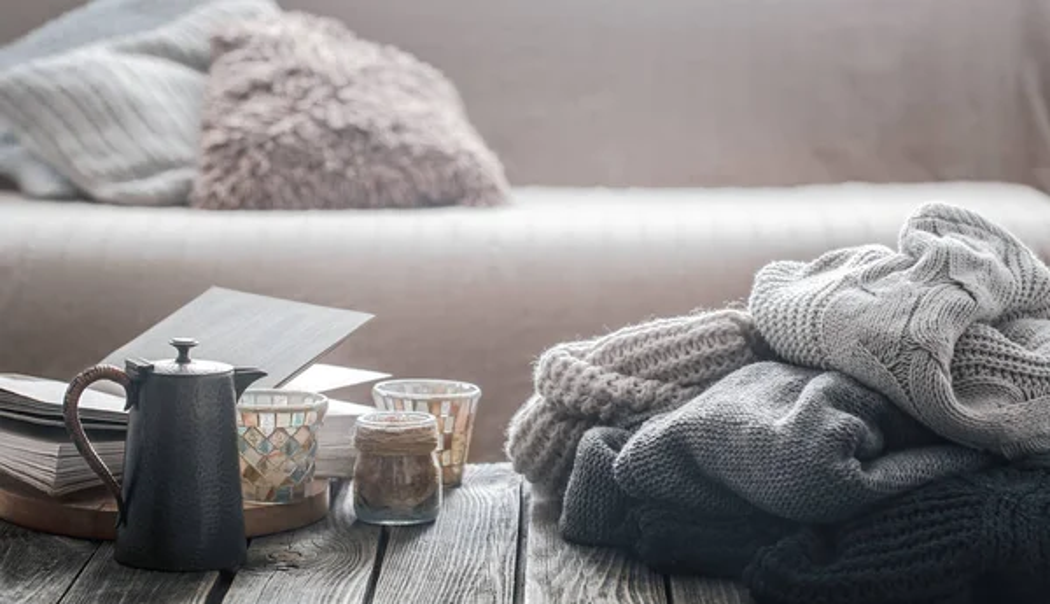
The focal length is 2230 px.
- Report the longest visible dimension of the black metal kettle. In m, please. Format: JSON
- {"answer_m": 0.18}
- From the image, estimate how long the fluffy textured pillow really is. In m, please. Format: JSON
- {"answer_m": 0.44}
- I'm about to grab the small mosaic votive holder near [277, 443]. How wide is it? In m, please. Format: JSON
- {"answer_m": 0.09}
